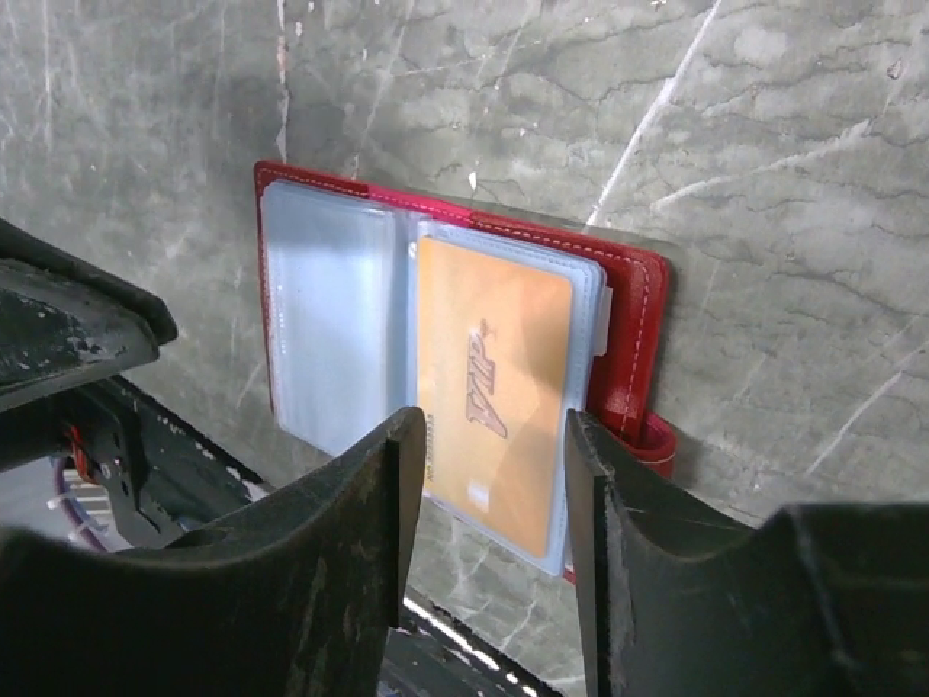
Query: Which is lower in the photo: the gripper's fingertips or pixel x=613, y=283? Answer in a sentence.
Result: The gripper's fingertips are lower in the photo.
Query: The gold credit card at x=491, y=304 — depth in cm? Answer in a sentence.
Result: That's 16.9 centimetres.
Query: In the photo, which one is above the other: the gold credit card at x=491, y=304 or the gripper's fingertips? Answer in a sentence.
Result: In the photo, the gold credit card at x=491, y=304 is above the gripper's fingertips.
